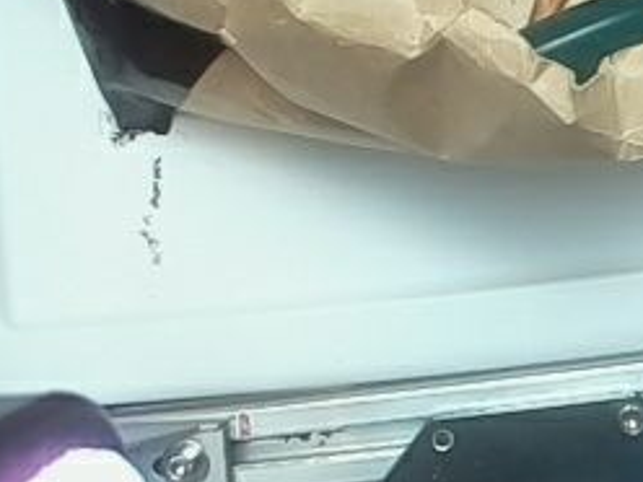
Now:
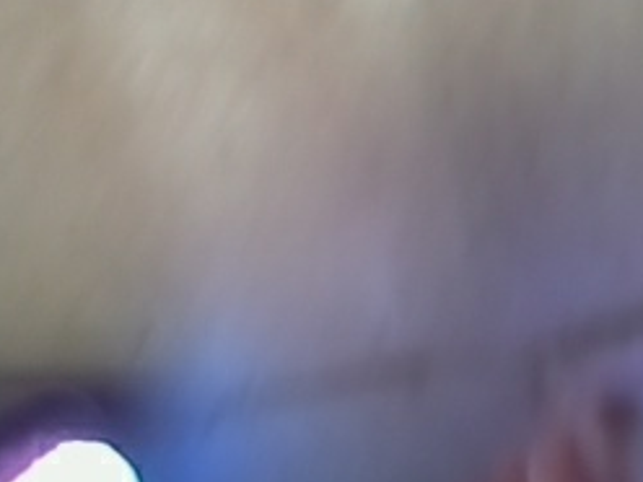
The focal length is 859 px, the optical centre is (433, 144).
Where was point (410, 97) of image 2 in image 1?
out of view
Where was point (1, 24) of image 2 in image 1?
out of view
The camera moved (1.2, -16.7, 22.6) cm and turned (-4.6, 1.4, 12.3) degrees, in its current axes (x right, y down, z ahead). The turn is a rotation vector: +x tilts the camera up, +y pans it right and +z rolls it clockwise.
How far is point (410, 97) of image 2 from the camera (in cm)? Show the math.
Match in image 1: out of view, so can't triangulate
Depth by eye ≈ 6.5 cm
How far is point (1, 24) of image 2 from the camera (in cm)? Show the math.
Match in image 1: out of view, so can't triangulate
Depth by eye ≈ 6.6 cm
